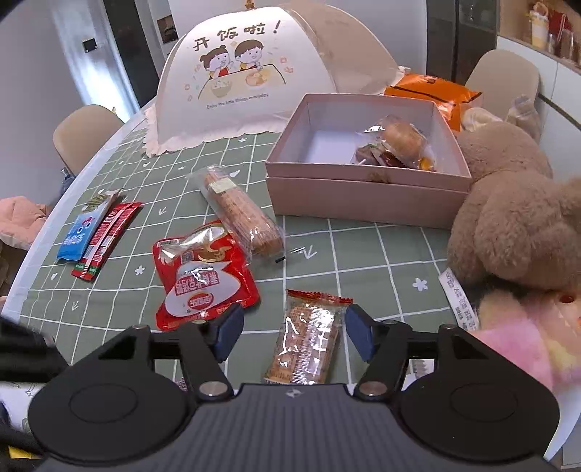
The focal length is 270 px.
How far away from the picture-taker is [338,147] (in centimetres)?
37.0

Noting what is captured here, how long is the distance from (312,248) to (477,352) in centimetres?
20.1

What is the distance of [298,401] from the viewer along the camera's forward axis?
5.2 centimetres

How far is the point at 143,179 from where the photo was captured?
1.335ft

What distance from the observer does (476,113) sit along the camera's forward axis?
0.244 m

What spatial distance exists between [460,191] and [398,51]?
203.1cm

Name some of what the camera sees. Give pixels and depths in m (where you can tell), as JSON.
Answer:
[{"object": "pink box", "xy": [363, 196], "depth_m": 0.247}, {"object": "clear biscuit packet", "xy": [307, 338]}, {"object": "green checked tablecloth", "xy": [381, 254], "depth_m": 0.242}]

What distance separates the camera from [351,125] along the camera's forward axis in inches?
14.72

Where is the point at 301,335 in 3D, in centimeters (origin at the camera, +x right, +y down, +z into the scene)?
(0.6, 6.6, 19.0)

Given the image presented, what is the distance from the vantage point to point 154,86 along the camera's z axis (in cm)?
299.0

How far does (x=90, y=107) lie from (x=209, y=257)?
120.3 centimetres

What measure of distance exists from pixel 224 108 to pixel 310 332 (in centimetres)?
42.2

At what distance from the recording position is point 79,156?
2.591 feet

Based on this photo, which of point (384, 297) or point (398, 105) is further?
point (398, 105)

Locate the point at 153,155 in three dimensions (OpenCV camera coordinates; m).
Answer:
(-0.273, -0.174, 0.461)

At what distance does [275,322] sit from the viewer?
21.6cm

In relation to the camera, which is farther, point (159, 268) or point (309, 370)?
point (159, 268)
